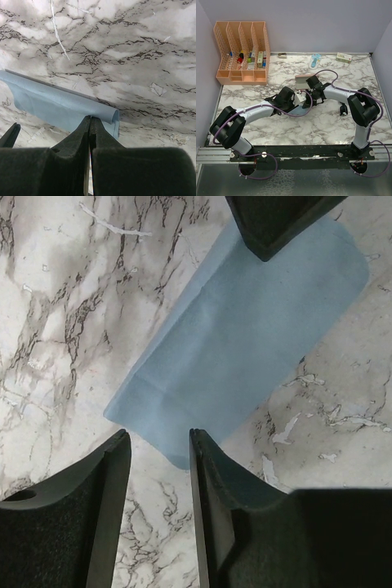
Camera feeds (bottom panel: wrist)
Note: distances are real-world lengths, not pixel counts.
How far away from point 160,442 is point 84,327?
0.08m

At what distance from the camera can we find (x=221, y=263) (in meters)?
0.16

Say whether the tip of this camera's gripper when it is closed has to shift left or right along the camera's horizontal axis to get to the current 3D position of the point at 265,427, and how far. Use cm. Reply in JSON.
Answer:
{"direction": "right", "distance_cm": 5.4}

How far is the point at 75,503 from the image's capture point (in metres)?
0.07

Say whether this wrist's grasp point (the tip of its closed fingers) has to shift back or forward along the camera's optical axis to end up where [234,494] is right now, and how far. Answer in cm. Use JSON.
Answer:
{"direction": "back", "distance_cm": 7.4}

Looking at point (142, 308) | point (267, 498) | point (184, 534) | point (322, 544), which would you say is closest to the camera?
point (322, 544)

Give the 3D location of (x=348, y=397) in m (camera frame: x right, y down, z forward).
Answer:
(0.075, 0.003, 0.163)

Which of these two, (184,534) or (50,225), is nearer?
(50,225)

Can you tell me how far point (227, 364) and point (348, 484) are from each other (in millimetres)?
91

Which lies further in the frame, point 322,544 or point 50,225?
point 50,225

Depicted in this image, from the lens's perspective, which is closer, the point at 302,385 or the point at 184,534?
the point at 302,385

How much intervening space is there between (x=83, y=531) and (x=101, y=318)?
133 mm

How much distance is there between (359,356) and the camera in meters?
0.16

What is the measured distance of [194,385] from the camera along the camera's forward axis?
17.7cm

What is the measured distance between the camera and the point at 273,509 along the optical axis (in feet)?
0.13

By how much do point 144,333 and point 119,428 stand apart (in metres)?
0.06

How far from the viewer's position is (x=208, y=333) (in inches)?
6.63

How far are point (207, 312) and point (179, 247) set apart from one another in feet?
0.11

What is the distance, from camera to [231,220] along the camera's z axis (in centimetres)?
15.3

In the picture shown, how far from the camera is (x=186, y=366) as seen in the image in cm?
17.5

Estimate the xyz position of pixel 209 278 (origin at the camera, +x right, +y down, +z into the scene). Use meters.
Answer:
(0.007, -0.057, 0.162)

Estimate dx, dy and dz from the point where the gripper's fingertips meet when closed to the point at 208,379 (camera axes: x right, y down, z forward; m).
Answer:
(0.024, -0.027, 0.026)

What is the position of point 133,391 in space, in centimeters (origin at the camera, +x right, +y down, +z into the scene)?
(-3.7, 0.0, 18.5)

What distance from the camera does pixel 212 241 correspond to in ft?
0.52

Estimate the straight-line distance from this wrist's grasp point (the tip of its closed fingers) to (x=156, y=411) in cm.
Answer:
3.9

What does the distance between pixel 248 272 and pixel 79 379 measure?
11.3cm

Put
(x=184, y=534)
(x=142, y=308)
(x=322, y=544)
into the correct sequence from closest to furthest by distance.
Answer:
(x=322, y=544) < (x=142, y=308) < (x=184, y=534)
